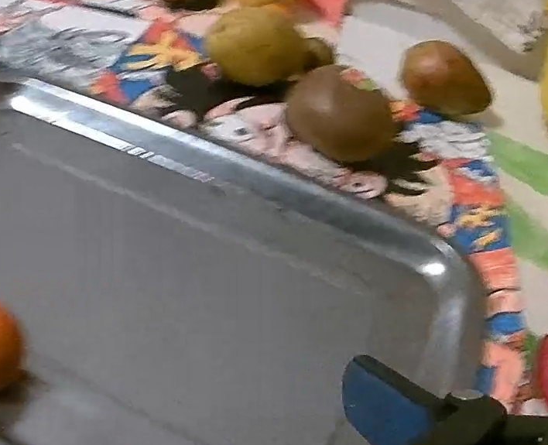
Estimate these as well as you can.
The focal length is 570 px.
Q: I'm trying to tell which is farther from the camera, the surface at (381, 400) or the surface at (399, 272). Reply in plain English.
A: The surface at (399, 272) is the more distant one.
Q: What is the direct line distance between the surface at (297, 368) and the surface at (388, 275)? Reply in plain English.
A: Best guess: 0.074 meters.
Q: I'd like the distance from the camera to the surface at (388, 275). Reply in plain English.
A: It's roughly 0.273 meters from the lens.
Q: Measure how far the surface at (381, 400) and the surface at (160, 251) are from each other. Reply in plain English.
A: Roughly 0.160 meters in a straight line.
